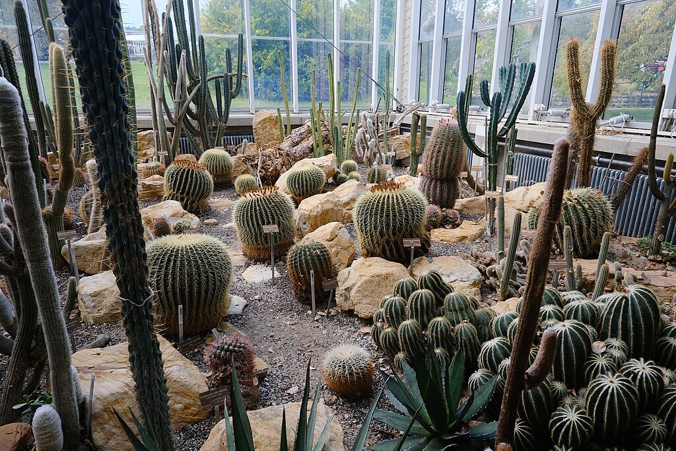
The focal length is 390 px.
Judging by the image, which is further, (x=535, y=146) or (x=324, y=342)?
(x=535, y=146)

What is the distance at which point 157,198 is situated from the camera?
19.8 ft

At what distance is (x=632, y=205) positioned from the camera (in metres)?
4.98

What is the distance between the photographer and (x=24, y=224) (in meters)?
1.46

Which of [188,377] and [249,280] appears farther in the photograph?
[249,280]

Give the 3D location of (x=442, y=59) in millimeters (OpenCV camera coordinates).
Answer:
(3185, -5063, 12000)

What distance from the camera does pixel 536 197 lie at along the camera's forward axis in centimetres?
484

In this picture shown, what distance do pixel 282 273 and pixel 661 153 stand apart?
469 centimetres

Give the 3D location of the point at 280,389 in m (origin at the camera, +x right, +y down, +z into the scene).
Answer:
(-0.35, 1.00, 2.39)

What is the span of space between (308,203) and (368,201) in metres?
1.29

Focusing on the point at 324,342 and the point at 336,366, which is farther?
the point at 324,342

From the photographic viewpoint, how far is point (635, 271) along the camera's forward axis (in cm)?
346

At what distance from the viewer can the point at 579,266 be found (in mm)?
2920

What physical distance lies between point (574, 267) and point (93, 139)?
3.57m

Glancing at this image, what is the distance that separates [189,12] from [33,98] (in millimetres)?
6155

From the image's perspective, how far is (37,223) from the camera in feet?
4.91

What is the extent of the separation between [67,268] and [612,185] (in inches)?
256

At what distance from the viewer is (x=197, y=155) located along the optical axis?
8.79m

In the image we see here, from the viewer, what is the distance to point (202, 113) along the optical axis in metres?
8.27

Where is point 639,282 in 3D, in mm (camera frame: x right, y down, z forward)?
(2398, 457, 3137)

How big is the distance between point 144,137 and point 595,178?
27.7 feet

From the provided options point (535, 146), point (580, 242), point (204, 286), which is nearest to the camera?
point (204, 286)

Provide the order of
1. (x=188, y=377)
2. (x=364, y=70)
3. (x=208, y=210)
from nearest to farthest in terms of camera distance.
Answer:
(x=188, y=377), (x=208, y=210), (x=364, y=70)
